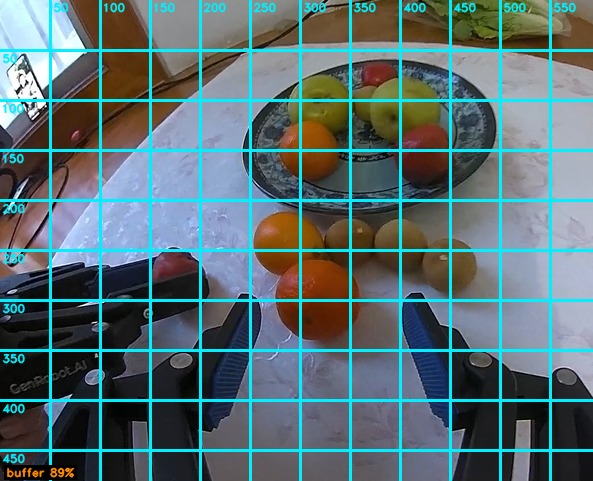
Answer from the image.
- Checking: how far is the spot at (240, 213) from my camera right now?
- 20.2 centimetres
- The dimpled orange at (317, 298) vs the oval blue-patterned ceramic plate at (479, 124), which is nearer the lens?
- the dimpled orange
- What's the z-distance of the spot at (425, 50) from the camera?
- 27.3 centimetres
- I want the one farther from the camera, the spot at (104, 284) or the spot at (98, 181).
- the spot at (98, 181)
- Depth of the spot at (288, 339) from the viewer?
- 14.4 centimetres
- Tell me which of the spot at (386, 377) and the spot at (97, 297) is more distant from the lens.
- the spot at (97, 297)
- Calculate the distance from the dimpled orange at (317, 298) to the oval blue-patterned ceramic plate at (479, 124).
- 15.4 centimetres
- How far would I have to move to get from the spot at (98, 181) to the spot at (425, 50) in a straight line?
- 41.6 centimetres
